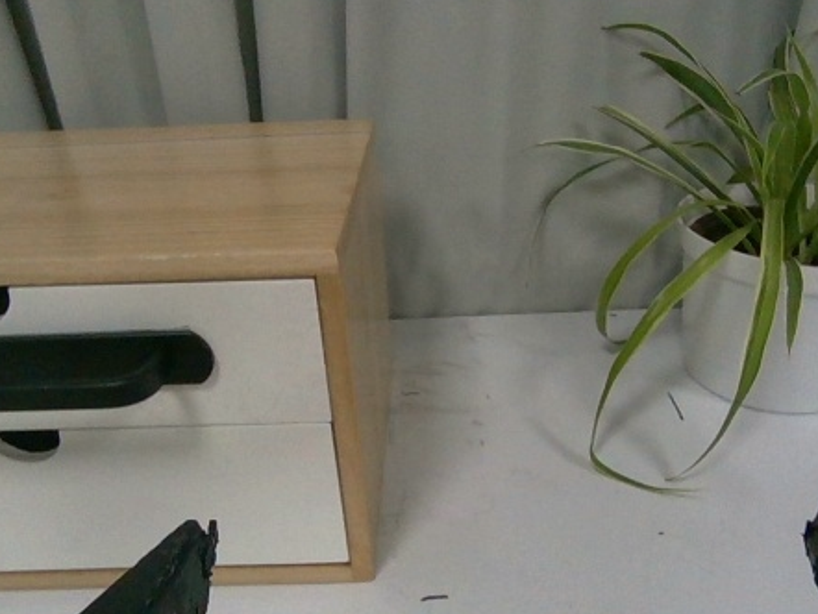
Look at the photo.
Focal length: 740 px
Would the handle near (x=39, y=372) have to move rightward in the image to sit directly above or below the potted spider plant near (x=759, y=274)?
yes

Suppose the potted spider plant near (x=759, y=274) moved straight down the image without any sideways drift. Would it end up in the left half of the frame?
no

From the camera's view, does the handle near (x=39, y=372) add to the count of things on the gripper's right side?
no

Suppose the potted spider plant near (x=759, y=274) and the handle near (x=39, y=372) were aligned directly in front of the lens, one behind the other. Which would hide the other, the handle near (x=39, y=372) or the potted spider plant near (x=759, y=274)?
the handle

